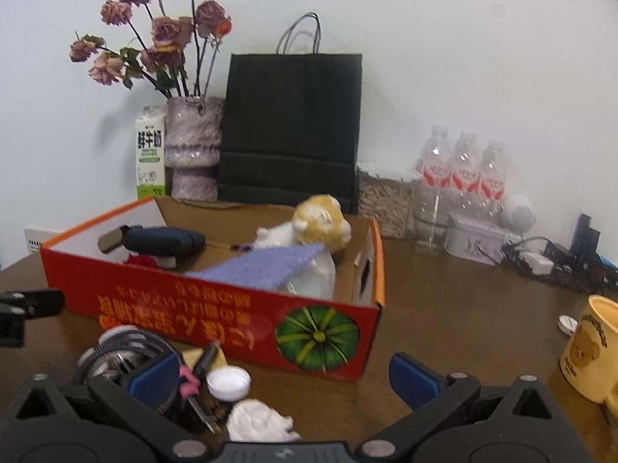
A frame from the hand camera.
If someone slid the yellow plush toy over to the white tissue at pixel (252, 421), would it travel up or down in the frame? Down.
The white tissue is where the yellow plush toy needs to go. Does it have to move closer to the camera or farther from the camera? Closer.
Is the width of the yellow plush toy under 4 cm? Nope.
